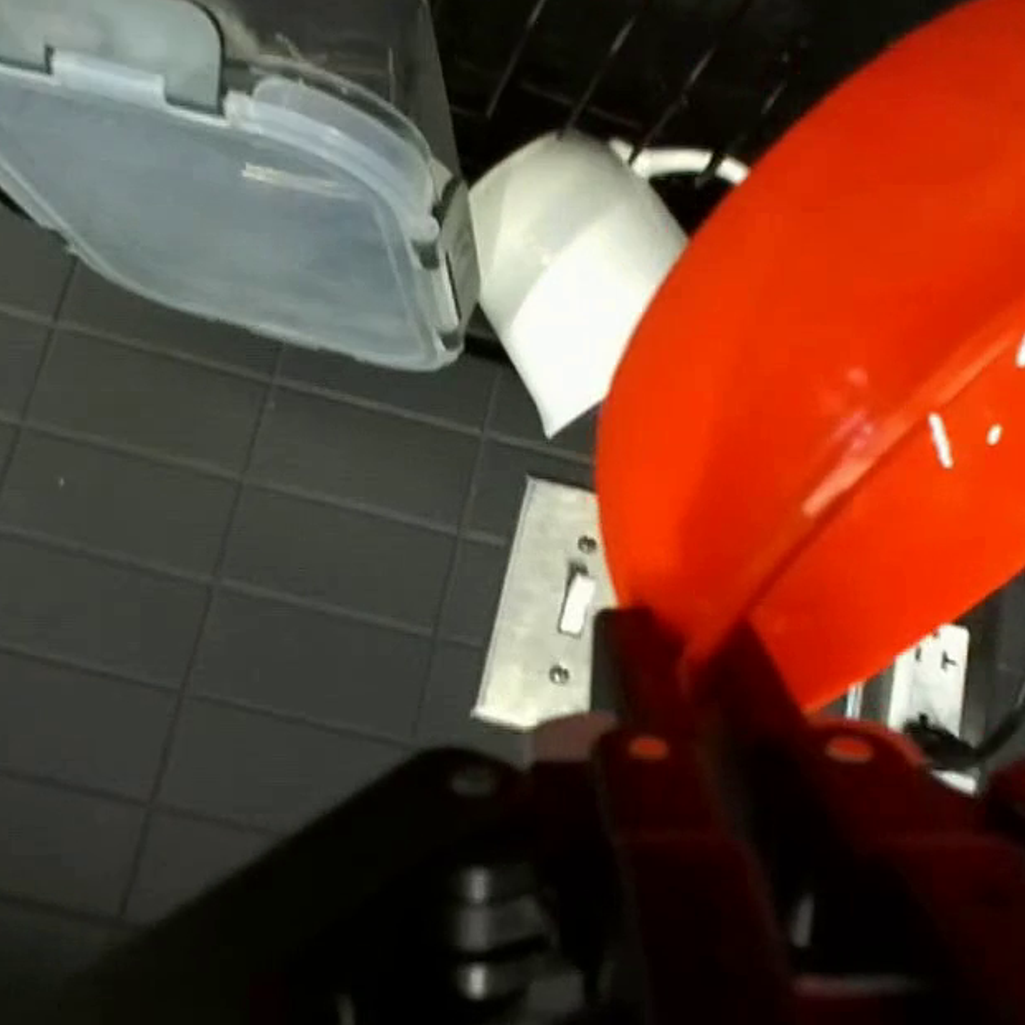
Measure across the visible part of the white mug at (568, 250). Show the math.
True span ≈ 9.5 cm
Opposite edges: (528, 390), (600, 143)
Span in the image = √((600 - 528)² + (390 - 143)²) = 257 px
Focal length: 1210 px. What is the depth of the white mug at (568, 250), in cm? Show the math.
Depth = focal length · true span / span in the image = 1210 · 9.5 / 257 = 44.7 cm
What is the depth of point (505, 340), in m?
0.472
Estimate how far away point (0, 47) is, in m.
0.288
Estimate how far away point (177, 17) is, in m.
0.281
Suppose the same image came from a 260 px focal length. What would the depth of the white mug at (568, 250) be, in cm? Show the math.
Depth = focal length · true span / span in the image = 260 · 9.5 / 257 = 9.6 cm
